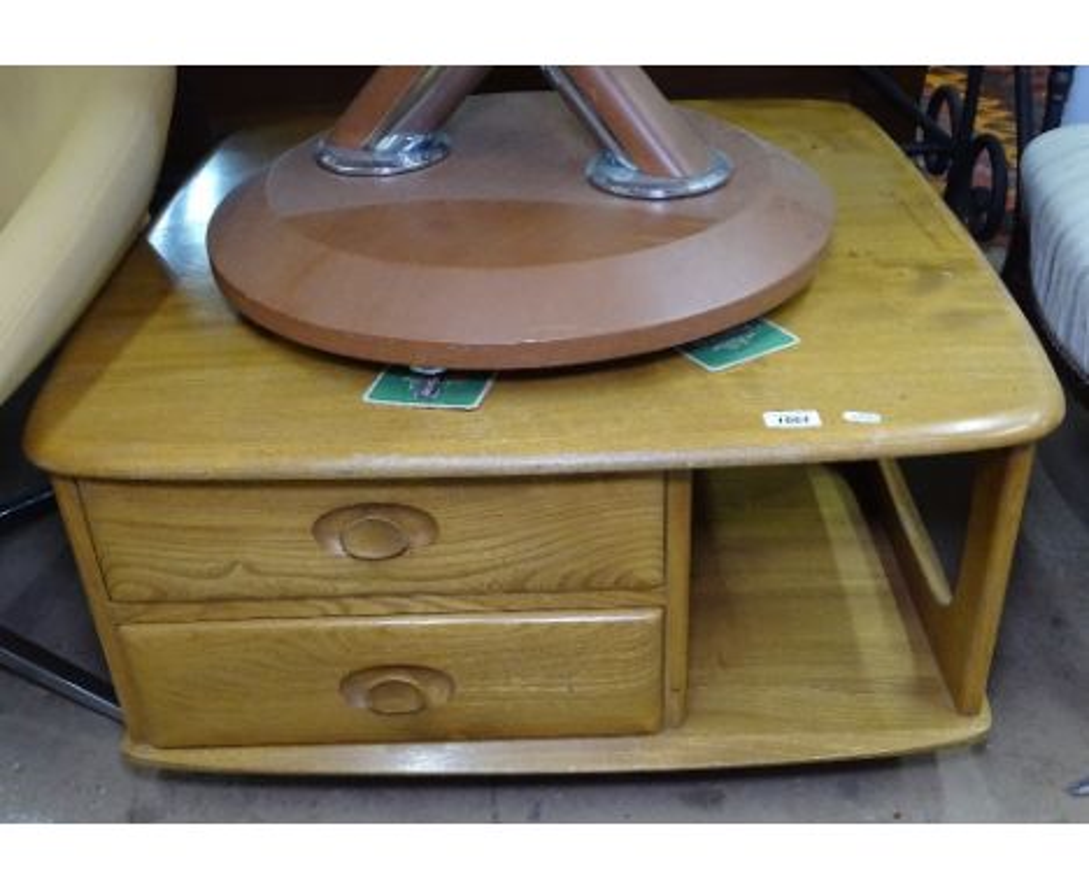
From this vantage point, how far off is the upper drawer seen at (373,536)? Measure in m. Return JSON.
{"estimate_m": 1.33}
From this vantage point, how far off is the lower shelf? Measure in m. Return JSON.
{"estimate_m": 1.56}
From this vantage point, how far off is the wooden table top seen at (613,415)? Measure in m. Return JSON.
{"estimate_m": 1.29}
From this vantage point, how far off is the round wooden disc? Measure in m. Return JSON.
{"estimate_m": 1.35}
From this vantage point, how far off is the lower drawer seen at (394,678)? Measure in m. Return JSON.
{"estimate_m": 1.43}
